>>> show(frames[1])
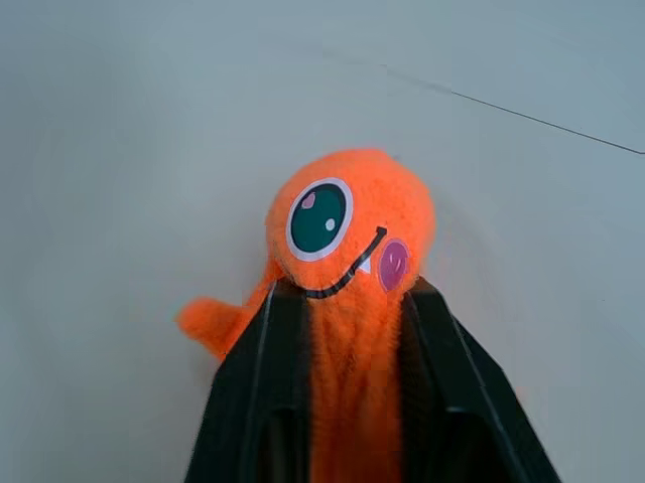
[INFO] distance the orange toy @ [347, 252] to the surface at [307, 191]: 0.02 metres
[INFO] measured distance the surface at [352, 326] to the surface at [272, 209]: 0.04 metres
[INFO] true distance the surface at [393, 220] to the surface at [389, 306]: 0.02 metres
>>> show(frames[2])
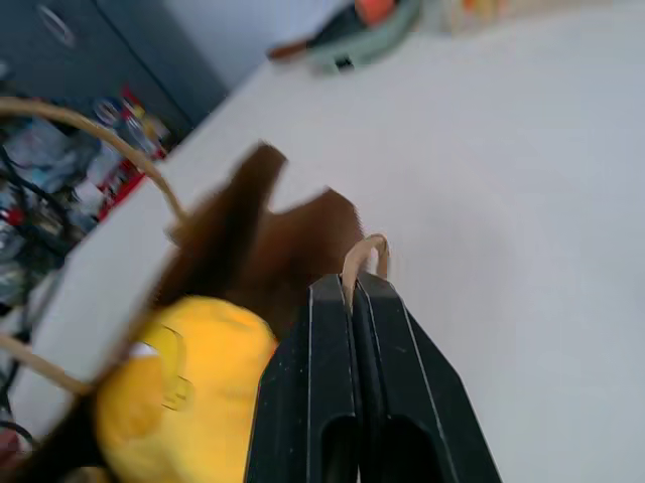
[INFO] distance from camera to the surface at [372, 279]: 0.09 metres
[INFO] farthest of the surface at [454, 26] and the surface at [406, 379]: the surface at [454, 26]
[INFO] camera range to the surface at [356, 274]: 0.09 metres
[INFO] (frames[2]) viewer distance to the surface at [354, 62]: 0.57 metres
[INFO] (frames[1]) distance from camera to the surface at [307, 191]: 0.09 metres
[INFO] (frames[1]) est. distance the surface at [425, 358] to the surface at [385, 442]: 0.02 metres
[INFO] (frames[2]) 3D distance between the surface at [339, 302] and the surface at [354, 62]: 0.56 metres
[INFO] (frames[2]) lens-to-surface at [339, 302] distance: 0.08 metres
